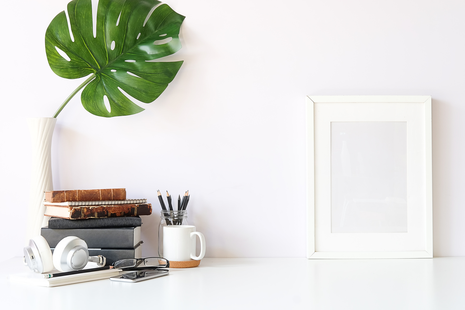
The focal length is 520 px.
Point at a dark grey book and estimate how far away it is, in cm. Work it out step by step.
Position in the image: (96, 236)
Endpoints: (40, 233), (140, 238)
Size in pixels = √((140 - 40)² + (238 - 233)²) = 100 px
Physical size ≈ 25.2 cm
Depth = focal length · physical size / size in pixels = 520 · 25.2 / 100 = 131.0 cm
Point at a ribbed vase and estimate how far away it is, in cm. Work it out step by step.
Position in the image: (39, 173)
Endpoints: (34, 236), (43, 117)
Size in pixels = √((43 - 34)² + (236 - 117)²) = 119 px
Physical size ≈ 33.3 cm
Depth = focal length · physical size / size in pixels = 520 · 33.3 / 119 = 145.5 cm
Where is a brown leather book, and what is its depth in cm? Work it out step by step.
Position in the image: (98, 211)
Endpoints: (45, 212), (151, 209)
Size in pixels = √((151 - 45)² + (212 - 209)²) = 106 px
Physical size ≈ 27.4 cm
Depth = focal length · physical size / size in pixels = 520 · 27.4 / 106 = 134.4 cm
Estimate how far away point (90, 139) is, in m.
1.526
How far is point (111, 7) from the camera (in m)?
1.475
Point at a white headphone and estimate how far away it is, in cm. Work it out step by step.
Position in the image: (61, 255)
Endpoints: (24, 254), (104, 258)
Size in pixels = √((104 - 24)² + (258 - 254)²) = 80 px
Physical size ≈ 18.4 cm
Depth = focal length · physical size / size in pixels = 520 · 18.4 / 80 = 119.6 cm
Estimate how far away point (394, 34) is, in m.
1.521
